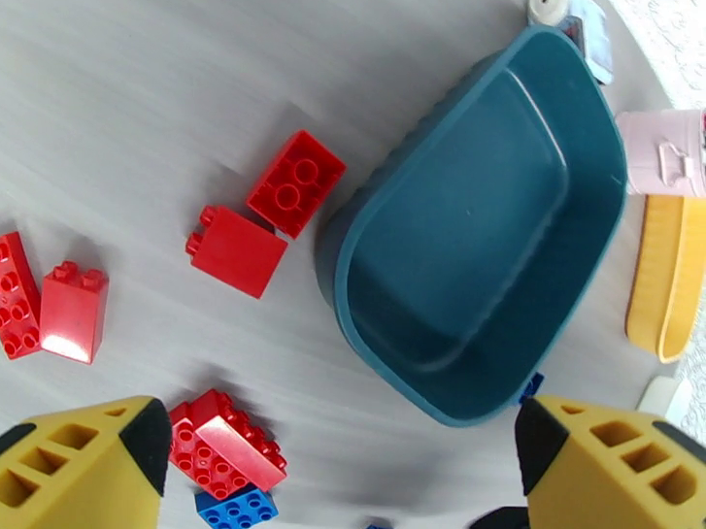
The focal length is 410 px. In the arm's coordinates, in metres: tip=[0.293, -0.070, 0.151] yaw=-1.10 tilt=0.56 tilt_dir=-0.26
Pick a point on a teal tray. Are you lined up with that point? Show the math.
Teal tray: at (473, 240)
Going straight down, the gripper lands at: (232, 305)
Offset right in the picture ≈ 0.166 m
Offset up in the picture ≈ 0.033 m
Picture right, in the arm's axes = (cos(yaw), sin(yaw)) = (cos(-1.10), sin(-1.10)) = (0.454, -0.891)
Picture up, in the arm's axes = (-sin(yaw), cos(yaw)) = (0.891, 0.454)
Move = offset right × picture right + offset up × picture up = 0.166 × (0.454, -0.891) + 0.033 × (0.891, 0.454) = (0.105, -0.133) m
Goal = tip + move = (0.293, -0.070) + (0.105, -0.133) = (0.398, -0.203) m
Distance to move = √(0.105² + (-0.133)²) = 0.169 m
Lined up (within 0.02 m)? 0.169 ≥ 0.02, so no
